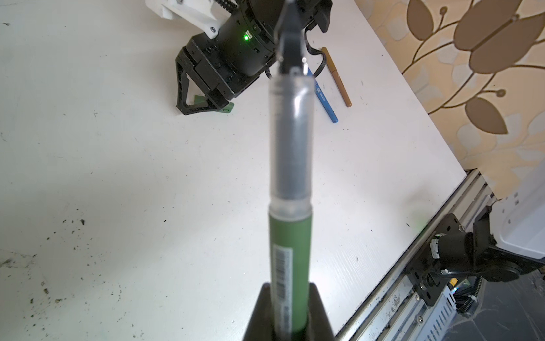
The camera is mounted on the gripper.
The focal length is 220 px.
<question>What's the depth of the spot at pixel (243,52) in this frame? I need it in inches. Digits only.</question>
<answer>9.2</answer>
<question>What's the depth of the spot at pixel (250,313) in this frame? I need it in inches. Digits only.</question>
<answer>10.9</answer>
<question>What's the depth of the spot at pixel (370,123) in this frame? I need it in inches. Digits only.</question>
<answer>18.4</answer>
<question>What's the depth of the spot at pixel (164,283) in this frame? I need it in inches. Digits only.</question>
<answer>10.2</answer>
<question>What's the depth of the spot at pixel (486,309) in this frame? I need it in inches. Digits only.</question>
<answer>15.8</answer>
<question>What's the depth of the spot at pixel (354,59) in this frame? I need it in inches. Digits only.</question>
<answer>20.6</answer>
